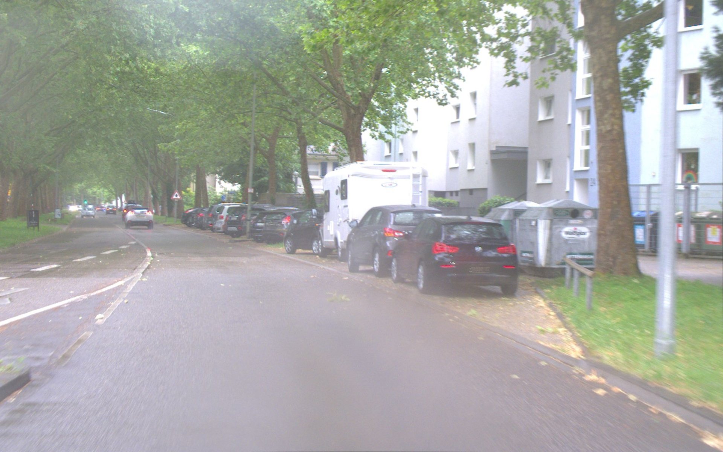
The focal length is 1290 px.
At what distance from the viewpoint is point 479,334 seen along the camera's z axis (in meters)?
15.2

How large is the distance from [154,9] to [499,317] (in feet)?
87.4

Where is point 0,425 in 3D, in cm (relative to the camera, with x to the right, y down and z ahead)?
(-243, 137, 873)

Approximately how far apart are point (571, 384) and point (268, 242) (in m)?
37.5

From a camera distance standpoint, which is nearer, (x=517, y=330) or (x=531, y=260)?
(x=517, y=330)

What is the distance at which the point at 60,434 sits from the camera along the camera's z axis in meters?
8.27

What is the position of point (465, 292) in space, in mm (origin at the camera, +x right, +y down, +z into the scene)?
(1920, 1273, 23254)

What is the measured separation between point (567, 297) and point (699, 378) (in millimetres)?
10230

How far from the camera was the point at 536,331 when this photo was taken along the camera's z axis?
15.8 meters

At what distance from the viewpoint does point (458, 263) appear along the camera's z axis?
22764 millimetres

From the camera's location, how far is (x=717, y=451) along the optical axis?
8.08m

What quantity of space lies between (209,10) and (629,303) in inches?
1194

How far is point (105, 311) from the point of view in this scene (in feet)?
57.2

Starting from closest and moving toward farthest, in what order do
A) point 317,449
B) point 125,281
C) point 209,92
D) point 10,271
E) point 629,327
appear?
point 317,449 < point 629,327 < point 125,281 < point 10,271 < point 209,92

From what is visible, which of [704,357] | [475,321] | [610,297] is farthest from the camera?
[610,297]

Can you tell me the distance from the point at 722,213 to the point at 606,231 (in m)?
14.1

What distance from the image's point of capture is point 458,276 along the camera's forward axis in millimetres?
22827

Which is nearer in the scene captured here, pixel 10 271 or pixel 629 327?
pixel 629 327

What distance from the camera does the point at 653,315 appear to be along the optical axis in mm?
15967

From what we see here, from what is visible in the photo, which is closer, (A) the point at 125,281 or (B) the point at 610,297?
(B) the point at 610,297

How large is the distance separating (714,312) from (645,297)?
8.10 ft

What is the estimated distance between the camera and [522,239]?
28.4 meters

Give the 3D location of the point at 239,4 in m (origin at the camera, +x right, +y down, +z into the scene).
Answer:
(-4.42, -7.94, 47.63)
